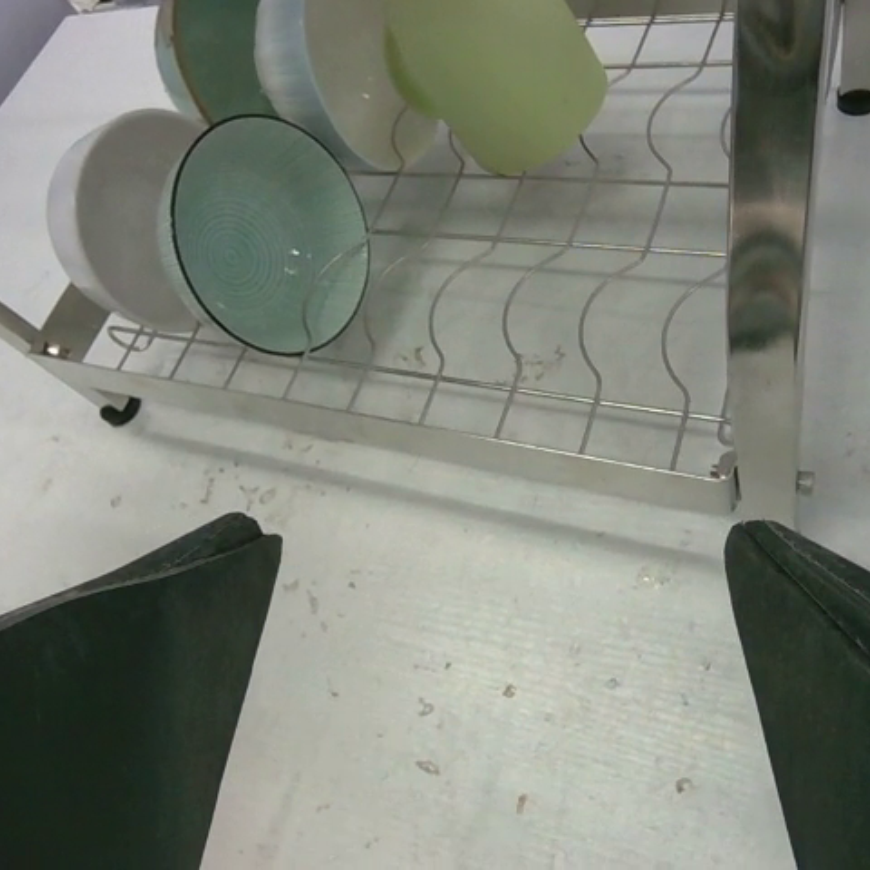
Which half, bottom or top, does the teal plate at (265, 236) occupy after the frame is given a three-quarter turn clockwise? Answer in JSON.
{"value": "bottom"}
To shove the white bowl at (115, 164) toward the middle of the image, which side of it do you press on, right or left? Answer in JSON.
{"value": "left"}
